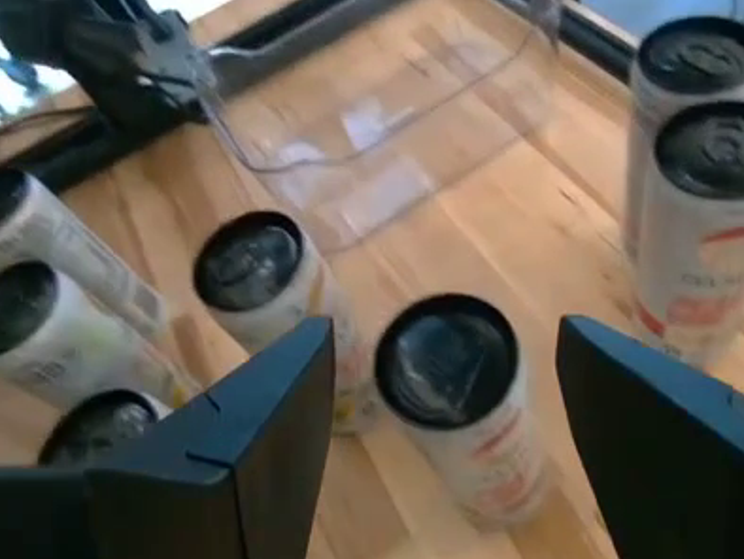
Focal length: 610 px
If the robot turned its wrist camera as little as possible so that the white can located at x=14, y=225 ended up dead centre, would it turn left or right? left
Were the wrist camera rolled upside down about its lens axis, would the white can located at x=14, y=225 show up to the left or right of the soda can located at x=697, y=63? right
